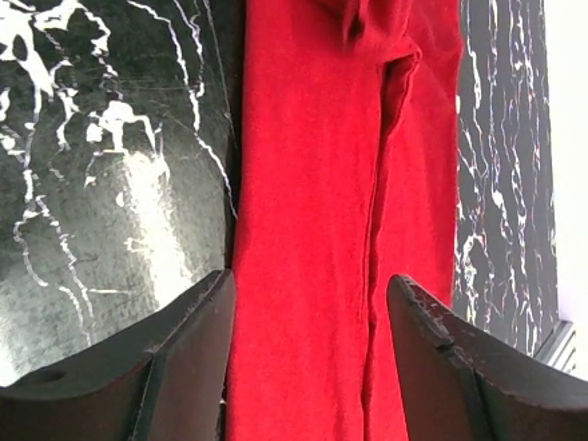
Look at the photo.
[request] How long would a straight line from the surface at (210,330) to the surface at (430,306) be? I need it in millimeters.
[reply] 50 millimeters
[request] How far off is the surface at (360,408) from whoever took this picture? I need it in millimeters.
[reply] 362 millimeters
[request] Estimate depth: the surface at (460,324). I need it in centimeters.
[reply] 10.2 centimeters
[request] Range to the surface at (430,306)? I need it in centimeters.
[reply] 11.5 centimeters
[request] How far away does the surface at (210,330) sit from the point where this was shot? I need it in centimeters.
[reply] 12.0 centimeters
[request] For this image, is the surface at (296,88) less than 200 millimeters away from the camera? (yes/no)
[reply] No
